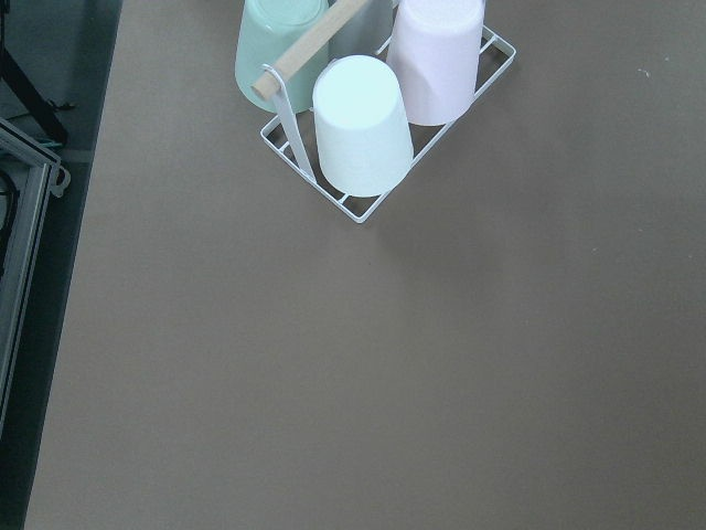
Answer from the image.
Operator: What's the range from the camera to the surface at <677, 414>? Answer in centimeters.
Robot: 42.9
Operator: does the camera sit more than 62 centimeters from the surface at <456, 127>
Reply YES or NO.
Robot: NO
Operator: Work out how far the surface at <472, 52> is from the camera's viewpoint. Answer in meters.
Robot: 0.368
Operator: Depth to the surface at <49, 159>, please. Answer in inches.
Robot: 51.7
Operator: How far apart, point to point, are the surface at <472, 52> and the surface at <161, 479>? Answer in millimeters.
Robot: 427
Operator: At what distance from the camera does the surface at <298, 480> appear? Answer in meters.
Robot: 0.436
